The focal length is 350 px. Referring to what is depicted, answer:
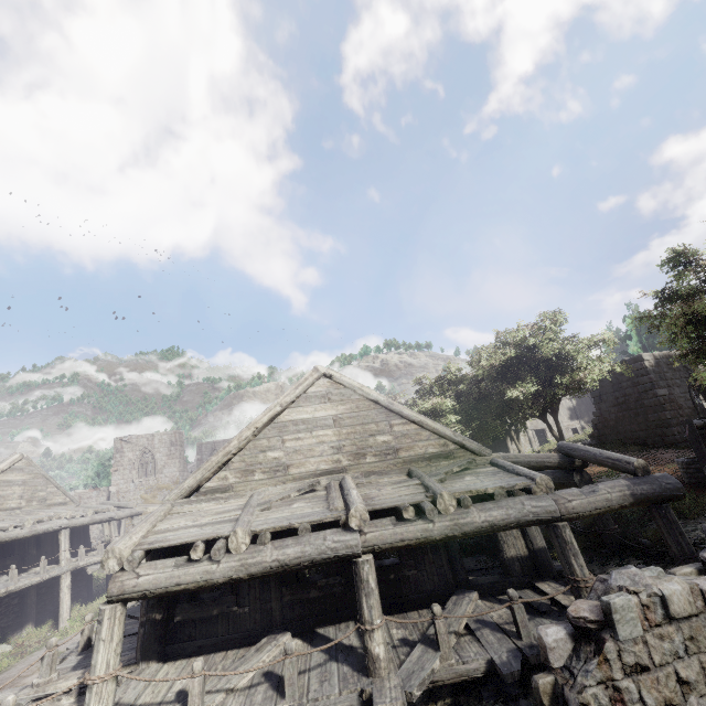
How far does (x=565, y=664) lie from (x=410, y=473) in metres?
4.65

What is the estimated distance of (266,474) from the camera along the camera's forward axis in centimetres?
936

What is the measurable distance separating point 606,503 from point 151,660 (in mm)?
10002

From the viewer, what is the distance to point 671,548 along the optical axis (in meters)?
7.33

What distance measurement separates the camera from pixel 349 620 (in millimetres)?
8008

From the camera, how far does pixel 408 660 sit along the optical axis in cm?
618

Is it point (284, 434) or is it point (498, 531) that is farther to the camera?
point (284, 434)

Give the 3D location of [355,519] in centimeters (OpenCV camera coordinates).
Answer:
(5, 318, 676)

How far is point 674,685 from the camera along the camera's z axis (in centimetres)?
454

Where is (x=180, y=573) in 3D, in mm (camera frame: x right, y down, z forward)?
(-3112, 3967, 6363)

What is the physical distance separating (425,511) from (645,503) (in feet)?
15.6

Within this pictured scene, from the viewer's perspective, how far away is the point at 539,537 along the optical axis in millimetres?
8977

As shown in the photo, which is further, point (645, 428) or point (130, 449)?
point (130, 449)

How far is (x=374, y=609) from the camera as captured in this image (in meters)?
6.29

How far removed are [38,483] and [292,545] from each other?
2254 centimetres

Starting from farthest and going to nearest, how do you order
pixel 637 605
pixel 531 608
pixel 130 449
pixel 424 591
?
pixel 130 449 > pixel 424 591 > pixel 531 608 > pixel 637 605

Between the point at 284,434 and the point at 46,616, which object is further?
the point at 46,616

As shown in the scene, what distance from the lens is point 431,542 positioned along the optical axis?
22.9 ft

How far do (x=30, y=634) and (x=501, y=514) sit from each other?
23550mm

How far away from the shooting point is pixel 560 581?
8438 millimetres

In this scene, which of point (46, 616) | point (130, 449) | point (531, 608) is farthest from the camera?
point (130, 449)

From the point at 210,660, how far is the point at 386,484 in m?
5.08

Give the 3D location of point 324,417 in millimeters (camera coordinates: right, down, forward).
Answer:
(-785, 1801, 9852)
